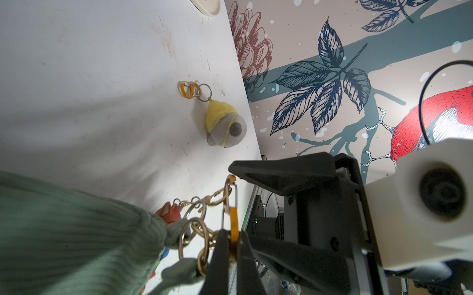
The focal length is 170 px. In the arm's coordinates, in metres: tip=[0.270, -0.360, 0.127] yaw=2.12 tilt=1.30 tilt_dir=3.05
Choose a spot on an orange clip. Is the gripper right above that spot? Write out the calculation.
Orange clip: at (233, 220)
Spot straight below the gripper: (110, 233)
Error right in the picture: about 0.004 m
Error up in the picture: about 0.009 m
Picture right, in the arm's axes = (cos(yaw), sin(yaw)) = (cos(2.12), sin(2.12)) = (-0.522, 0.853)
Picture up, in the arm's axes = (-sin(yaw), cos(yaw)) = (-0.853, -0.522)
Move = error right * picture right + error up * picture up = 0.004 * (-0.522, 0.853) + 0.009 * (-0.853, -0.522) = (-0.010, -0.001) m
Goal = tip + move = (0.270, -0.360) + (-0.010, -0.001) = (0.260, -0.361) m
Distance to move = sqrt((-0.010)^2 + (-0.001)^2) = 0.010 m
Lined up (within 0.02 m)? 0.010 < 0.02, so yes
